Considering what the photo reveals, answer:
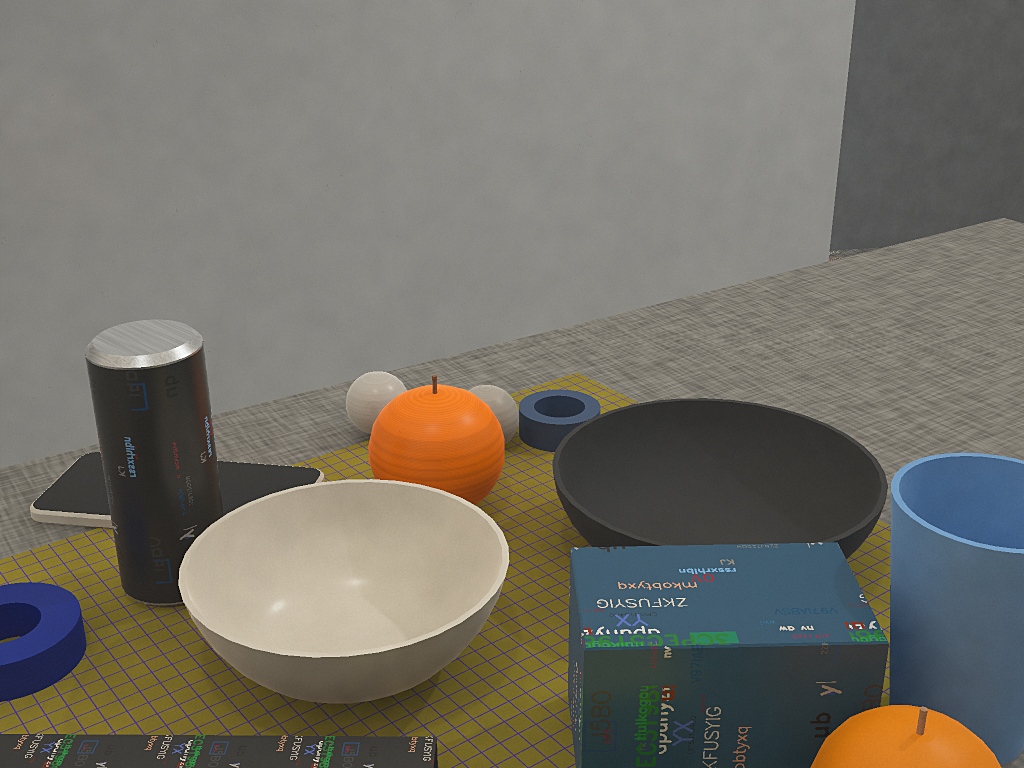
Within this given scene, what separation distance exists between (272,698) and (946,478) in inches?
11.99

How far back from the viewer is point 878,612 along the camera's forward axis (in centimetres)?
60.1

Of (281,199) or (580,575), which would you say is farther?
(281,199)

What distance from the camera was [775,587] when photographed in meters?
0.485

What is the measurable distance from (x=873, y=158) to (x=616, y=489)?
2.775 meters

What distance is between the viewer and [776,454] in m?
0.693

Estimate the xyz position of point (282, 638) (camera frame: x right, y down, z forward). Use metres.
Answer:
(-0.107, 0.118, 0.576)

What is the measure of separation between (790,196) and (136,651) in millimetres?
975

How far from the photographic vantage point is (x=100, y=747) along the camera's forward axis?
0.478 meters

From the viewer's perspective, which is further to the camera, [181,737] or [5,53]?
[5,53]

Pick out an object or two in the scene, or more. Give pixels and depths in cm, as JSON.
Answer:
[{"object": "box", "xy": [717, 654], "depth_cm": 45.2}, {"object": "ball", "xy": [371, 397], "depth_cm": 75.6}]

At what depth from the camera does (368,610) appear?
23.52 inches

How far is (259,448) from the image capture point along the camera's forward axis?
764 millimetres

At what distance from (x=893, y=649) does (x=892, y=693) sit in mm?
23

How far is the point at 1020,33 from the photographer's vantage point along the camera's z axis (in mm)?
3163

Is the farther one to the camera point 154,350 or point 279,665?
point 154,350

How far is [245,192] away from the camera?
39.71 inches

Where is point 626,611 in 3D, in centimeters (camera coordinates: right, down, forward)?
(4.4, 8.7, 47.1)
